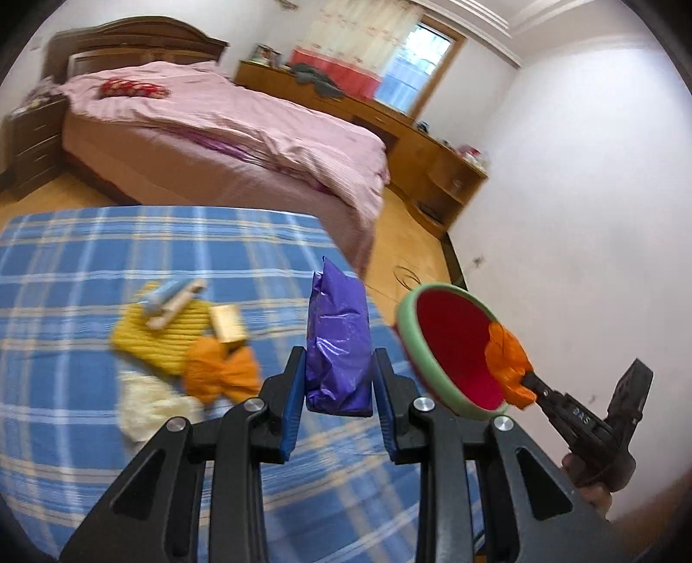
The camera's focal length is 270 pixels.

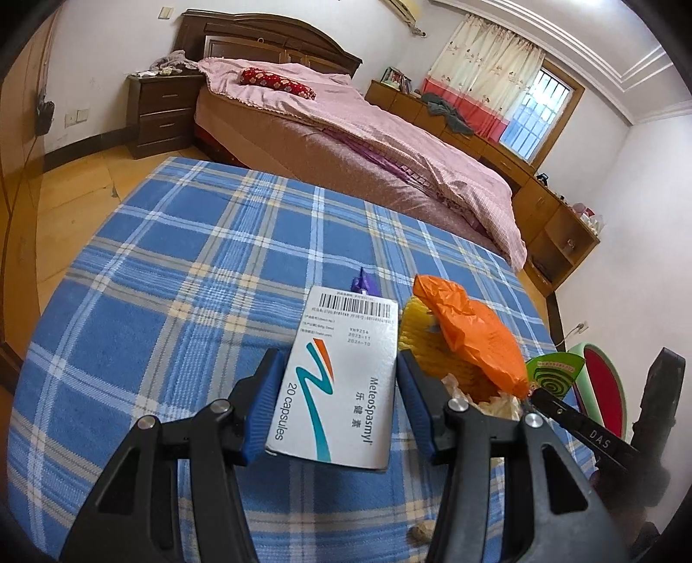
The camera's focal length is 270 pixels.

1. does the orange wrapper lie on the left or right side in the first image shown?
left
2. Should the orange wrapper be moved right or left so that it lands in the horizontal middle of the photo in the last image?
left
